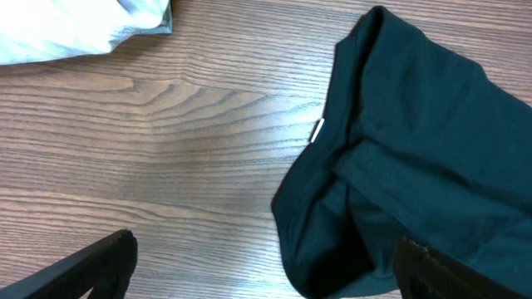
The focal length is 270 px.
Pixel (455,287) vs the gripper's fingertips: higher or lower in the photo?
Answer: In the photo, pixel (455,287) appears lower than the gripper's fingertips.
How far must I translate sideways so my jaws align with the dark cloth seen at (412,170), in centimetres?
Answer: It's 15.1 centimetres to the right.
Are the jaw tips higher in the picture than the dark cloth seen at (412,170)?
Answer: No.
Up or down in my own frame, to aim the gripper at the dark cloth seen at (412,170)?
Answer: It's down.
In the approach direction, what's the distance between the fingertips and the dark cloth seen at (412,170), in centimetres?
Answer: Estimated 17.0 centimetres.
